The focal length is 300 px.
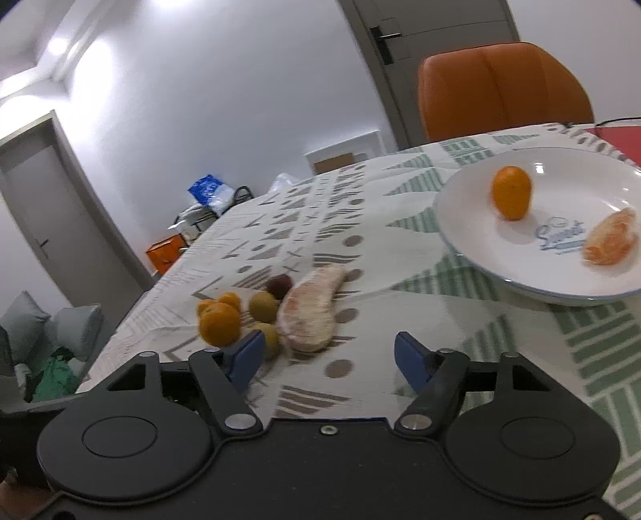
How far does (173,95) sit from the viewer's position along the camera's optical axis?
157.2 centimetres

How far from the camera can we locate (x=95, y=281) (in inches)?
78.38

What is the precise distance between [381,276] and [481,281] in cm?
8.1

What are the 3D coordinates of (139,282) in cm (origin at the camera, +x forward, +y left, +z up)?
(244.6, 181.5, -17.4)

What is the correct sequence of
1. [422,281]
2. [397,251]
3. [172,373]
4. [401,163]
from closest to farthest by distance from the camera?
[172,373]
[422,281]
[397,251]
[401,163]

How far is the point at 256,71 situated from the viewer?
1.437 meters

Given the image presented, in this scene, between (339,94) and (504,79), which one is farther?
(339,94)

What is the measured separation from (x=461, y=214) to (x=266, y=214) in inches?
13.03

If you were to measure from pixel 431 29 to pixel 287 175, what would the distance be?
119.1cm

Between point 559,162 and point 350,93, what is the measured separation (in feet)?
4.915

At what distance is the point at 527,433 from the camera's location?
0.045 meters

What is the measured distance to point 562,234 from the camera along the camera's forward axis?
0.587 feet

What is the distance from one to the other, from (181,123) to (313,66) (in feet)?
3.210

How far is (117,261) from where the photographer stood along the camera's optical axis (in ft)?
7.405

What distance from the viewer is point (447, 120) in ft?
1.865

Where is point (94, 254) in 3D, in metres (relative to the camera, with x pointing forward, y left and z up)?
(2.018, 2.047, 0.089)

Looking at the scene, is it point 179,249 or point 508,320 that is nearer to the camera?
point 508,320

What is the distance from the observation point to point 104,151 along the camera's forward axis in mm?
1896

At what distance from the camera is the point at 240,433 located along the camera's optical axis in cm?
5.2

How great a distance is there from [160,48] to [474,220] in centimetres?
219.1

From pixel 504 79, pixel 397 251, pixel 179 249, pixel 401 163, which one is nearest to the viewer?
pixel 397 251

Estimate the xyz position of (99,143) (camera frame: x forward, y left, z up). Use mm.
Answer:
(1858, 1990, 1049)

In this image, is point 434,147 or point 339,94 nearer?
point 434,147
